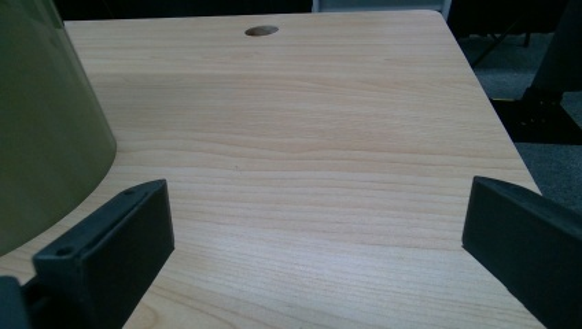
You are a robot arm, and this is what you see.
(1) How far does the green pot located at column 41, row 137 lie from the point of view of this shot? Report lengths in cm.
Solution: 16.3 centimetres
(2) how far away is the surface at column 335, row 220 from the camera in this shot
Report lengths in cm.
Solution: 16.6 centimetres
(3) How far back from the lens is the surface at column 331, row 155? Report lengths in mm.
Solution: 208 millimetres
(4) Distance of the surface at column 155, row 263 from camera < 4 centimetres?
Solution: no
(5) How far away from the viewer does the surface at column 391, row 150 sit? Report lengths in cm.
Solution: 20.7 centimetres
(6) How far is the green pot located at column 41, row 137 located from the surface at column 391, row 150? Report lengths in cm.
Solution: 21.2 centimetres
